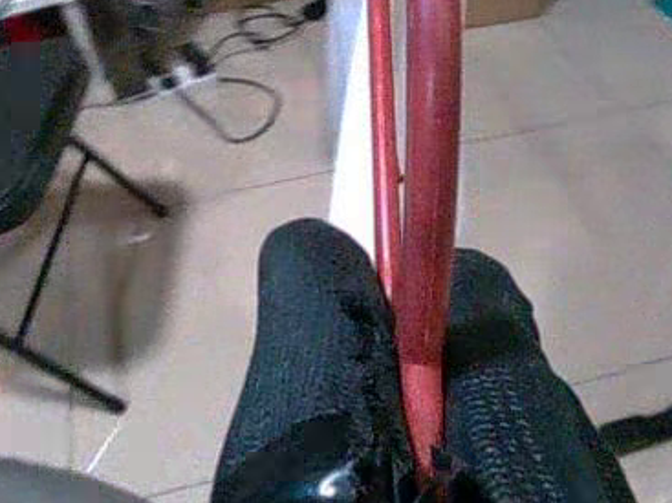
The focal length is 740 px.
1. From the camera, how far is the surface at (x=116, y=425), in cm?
About 103 cm
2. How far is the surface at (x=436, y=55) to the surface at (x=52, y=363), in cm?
About 104 cm
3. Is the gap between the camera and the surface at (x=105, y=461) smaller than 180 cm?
Yes
